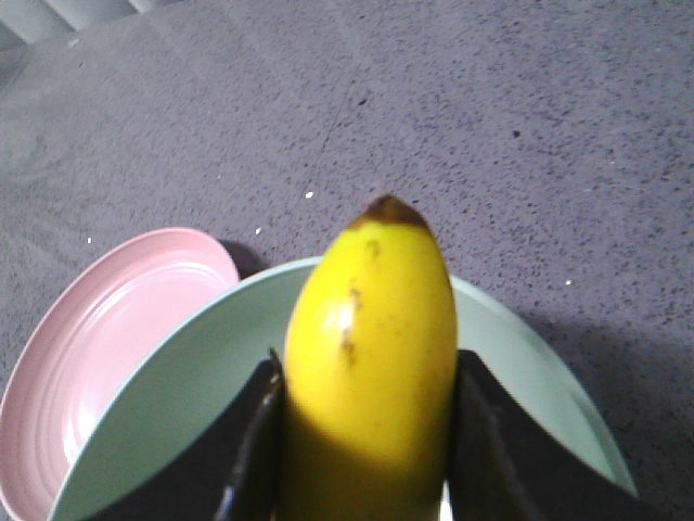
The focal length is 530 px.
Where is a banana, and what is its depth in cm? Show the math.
Pixel: (370, 347)
Opposite edges: (285, 355), (455, 365)
Size in the image = √((455 − 285)² + (365 − 355)²) = 170 px
Physical size ≈ 3.3 cm
Distance = focal length × physical size / size in the image = 530 × 3.3 / 170 = 10.3 cm
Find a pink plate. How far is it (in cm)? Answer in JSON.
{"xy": [148, 284], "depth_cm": 39.3}
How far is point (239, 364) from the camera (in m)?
0.226
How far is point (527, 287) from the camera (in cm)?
26.6
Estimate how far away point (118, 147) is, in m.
0.561
